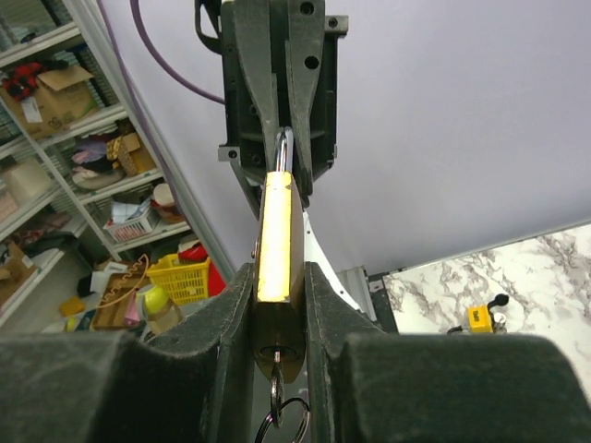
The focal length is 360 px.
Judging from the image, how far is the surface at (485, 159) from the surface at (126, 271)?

206.7 centimetres.

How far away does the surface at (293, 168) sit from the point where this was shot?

16.4 centimetres.

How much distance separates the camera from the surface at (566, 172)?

74.5 centimetres.

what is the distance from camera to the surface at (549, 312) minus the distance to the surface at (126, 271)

-156.1 centimetres.

